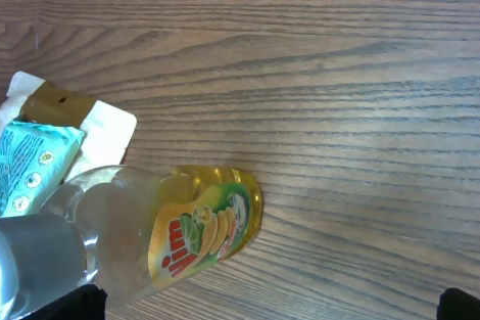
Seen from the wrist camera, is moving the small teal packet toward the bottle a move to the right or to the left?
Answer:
right
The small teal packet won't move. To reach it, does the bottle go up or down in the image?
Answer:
up
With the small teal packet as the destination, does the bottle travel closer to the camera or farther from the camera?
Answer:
farther
